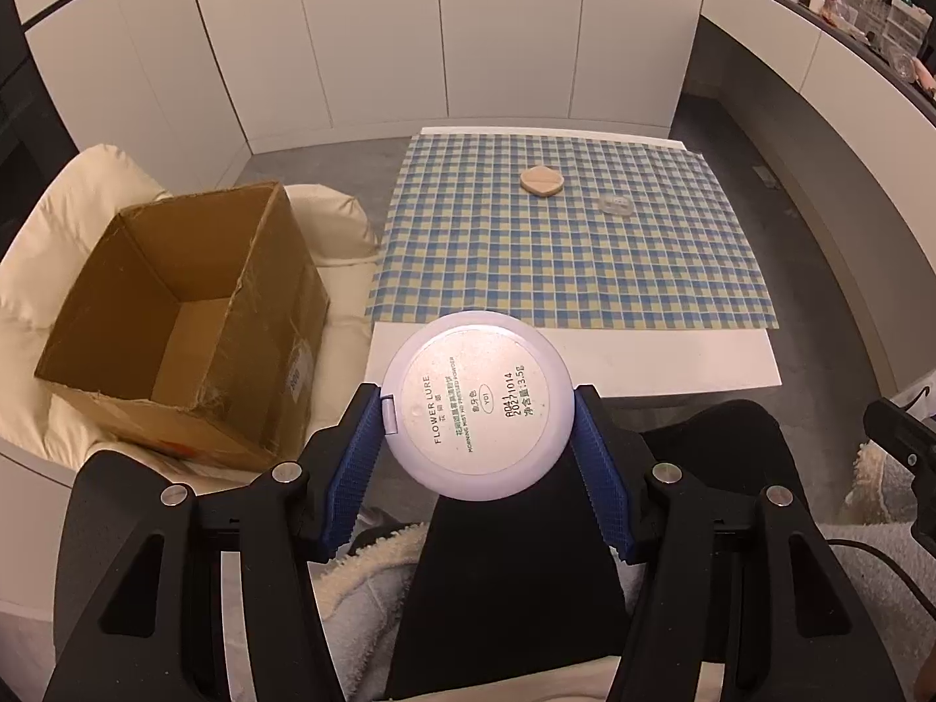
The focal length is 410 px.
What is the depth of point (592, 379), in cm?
45.4
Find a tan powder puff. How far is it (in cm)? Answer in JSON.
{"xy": [541, 180], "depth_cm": 63.1}
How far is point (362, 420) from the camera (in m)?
0.10
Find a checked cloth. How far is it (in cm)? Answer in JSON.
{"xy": [563, 248], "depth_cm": 56.8}
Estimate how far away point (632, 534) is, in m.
0.06
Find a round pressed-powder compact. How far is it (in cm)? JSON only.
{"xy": [482, 405], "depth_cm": 10.9}
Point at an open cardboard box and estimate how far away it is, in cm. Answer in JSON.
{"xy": [180, 321], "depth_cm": 55.0}
